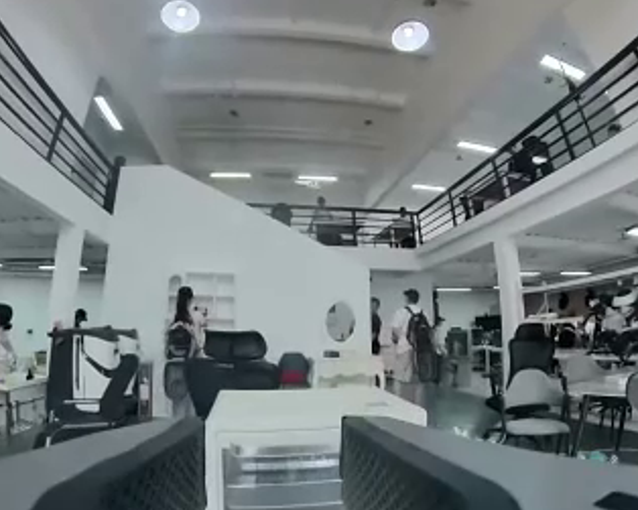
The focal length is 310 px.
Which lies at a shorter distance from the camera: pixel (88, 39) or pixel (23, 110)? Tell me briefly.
Between pixel (88, 39) and pixel (23, 110), the one that comes first in depth is pixel (23, 110).

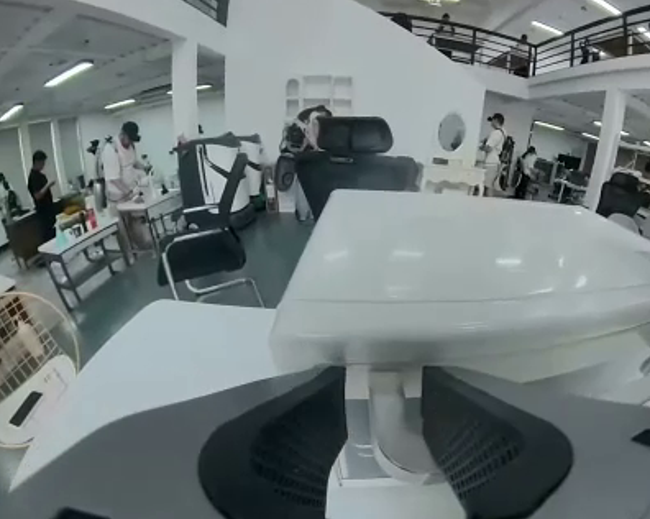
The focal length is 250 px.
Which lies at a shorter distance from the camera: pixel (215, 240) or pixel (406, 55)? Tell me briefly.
Between pixel (215, 240) and pixel (406, 55), the one that comes first in depth is pixel (215, 240).

